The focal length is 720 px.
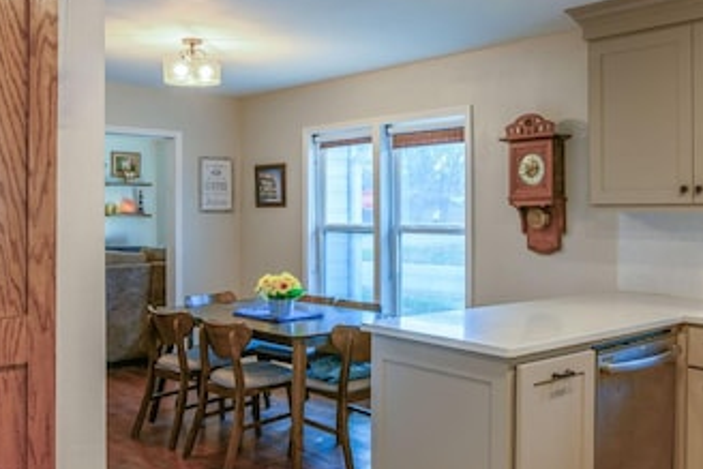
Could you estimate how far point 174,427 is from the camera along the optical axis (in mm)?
4123

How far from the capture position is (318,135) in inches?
229

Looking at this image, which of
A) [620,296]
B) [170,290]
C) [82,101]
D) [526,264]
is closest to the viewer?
[82,101]

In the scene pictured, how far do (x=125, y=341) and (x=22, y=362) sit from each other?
4390 millimetres

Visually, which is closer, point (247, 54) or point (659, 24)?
point (659, 24)

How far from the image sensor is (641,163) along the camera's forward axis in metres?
3.25

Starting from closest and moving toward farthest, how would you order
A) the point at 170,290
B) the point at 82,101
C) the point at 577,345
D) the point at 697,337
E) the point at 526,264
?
the point at 82,101, the point at 577,345, the point at 697,337, the point at 526,264, the point at 170,290

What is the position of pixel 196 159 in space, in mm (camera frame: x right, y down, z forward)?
(-1310, -645, 6327)

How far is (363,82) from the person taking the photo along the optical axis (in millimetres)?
5345

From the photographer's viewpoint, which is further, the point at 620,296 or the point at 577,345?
the point at 620,296

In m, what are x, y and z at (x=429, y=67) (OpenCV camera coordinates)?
(0.53, -1.12, 4.80)

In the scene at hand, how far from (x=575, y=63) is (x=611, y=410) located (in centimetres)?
211

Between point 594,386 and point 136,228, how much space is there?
21.4 ft

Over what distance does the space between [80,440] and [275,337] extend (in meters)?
1.77

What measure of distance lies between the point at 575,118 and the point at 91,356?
288 centimetres

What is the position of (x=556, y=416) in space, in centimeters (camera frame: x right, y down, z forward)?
(67, 59, 231)

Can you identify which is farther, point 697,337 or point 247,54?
point 247,54

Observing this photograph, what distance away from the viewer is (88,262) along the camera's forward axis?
1954mm

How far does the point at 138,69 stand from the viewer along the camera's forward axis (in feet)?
17.3

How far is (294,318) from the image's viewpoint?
13.4 feet

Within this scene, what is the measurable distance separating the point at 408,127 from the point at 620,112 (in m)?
1.97

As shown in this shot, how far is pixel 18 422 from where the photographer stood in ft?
5.96

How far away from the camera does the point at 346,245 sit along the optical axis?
19.0 ft
